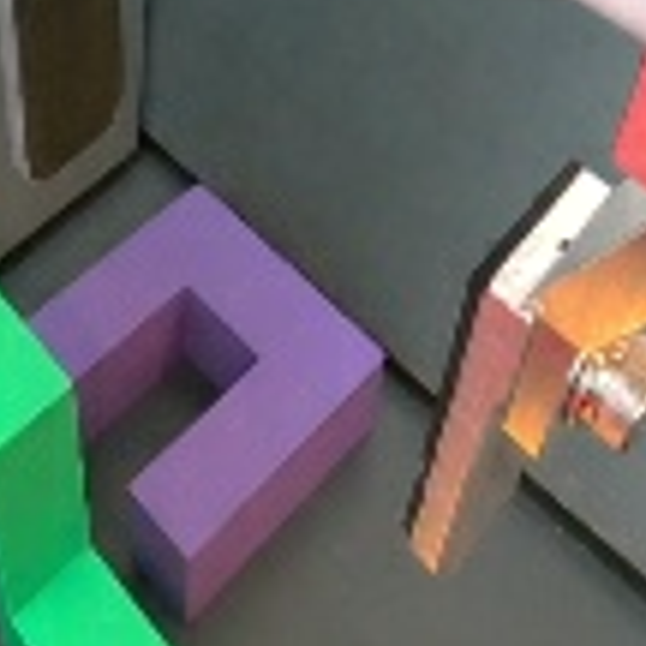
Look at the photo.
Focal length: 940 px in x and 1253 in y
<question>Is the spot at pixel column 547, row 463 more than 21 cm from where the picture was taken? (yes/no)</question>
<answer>Yes.</answer>
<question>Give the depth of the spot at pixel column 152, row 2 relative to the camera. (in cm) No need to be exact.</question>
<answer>Depth: 44 cm.</answer>
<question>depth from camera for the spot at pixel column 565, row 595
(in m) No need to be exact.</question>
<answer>0.34 m, roughly.</answer>
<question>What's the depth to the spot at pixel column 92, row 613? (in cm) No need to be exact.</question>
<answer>26 cm.</answer>
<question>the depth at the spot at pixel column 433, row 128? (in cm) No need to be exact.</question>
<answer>Close to 39 cm.</answer>
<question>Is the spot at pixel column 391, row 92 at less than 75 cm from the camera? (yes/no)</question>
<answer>Yes.</answer>
